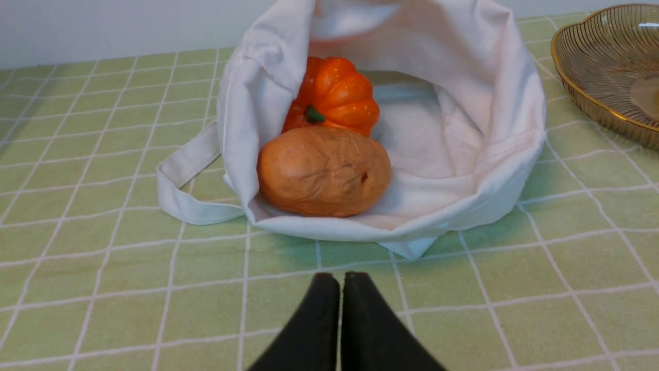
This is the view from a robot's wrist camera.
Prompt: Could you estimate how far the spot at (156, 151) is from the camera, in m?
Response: 0.422 m

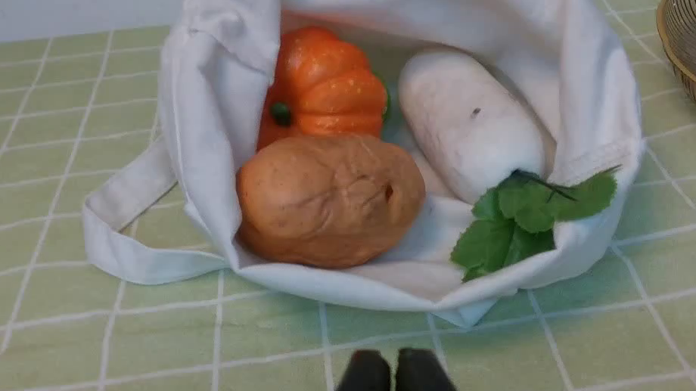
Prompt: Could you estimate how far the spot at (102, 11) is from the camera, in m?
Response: 0.573 m

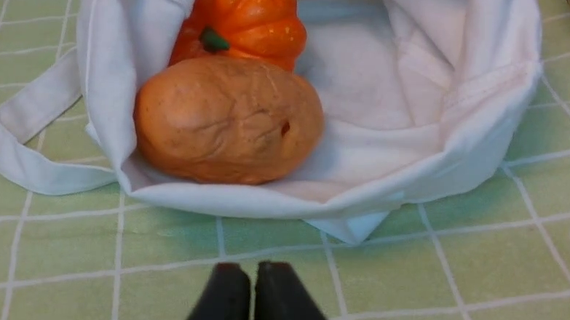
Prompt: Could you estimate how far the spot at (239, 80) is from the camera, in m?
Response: 0.289 m

